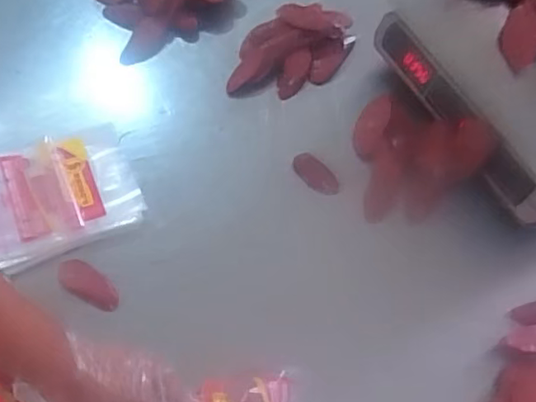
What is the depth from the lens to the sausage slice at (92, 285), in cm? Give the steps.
Opposite edges: (59, 265), (119, 305)
Actual span across the view ≈ 8.7 cm
Span in pixels = √((119 - 59)² + (305 - 265)²) = 72 px
Focal length ≈ 570 px
Depth = focal length · actual span / span in pixels = 570 · 8.7 / 72 = 68.9 cm
